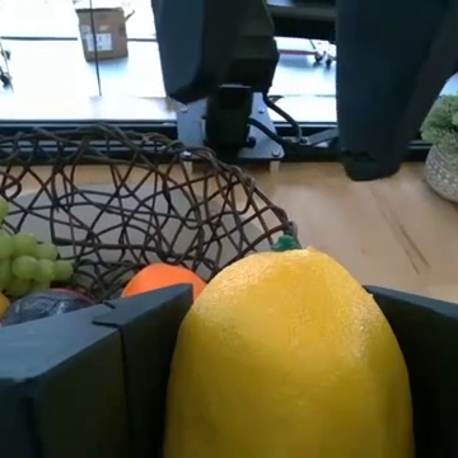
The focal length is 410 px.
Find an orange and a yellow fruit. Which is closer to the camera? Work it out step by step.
Orange: pixel (159, 275), depth ≈ 26.7 cm
Yellow fruit: pixel (290, 388), depth ≈ 7.4 cm
Comparison: 7.4 < 26.7
Closer: yellow fruit
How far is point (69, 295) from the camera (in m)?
0.207
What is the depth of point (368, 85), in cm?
10.7
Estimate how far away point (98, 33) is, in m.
2.792
